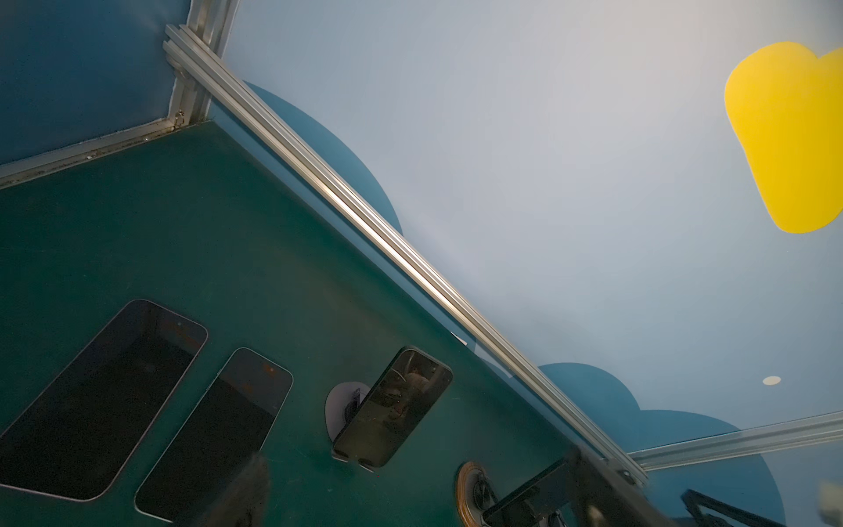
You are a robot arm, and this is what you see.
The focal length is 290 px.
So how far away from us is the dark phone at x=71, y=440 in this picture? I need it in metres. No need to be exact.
approx. 0.22 m

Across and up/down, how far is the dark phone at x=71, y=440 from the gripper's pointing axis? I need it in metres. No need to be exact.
left: 0.25 m and down: 0.10 m

